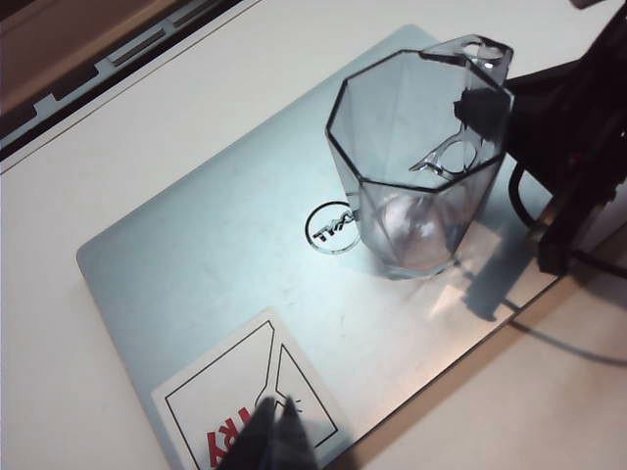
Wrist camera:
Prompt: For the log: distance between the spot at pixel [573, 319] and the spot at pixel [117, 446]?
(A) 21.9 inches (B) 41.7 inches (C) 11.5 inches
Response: (C) 11.5 inches

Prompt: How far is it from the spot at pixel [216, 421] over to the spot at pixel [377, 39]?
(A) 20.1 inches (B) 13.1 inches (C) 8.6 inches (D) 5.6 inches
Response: (B) 13.1 inches

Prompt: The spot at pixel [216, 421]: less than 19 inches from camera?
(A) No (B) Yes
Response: (B) Yes

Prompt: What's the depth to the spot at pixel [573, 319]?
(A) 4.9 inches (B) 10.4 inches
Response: (B) 10.4 inches

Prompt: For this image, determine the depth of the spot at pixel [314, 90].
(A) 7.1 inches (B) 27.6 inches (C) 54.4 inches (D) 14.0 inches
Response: (D) 14.0 inches

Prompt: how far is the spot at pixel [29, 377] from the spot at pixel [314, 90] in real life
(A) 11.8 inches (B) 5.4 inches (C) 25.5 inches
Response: (A) 11.8 inches

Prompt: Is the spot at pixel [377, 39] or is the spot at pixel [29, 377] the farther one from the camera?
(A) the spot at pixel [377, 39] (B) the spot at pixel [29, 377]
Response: (A) the spot at pixel [377, 39]

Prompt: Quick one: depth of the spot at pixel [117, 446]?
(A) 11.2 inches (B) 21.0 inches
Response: (A) 11.2 inches

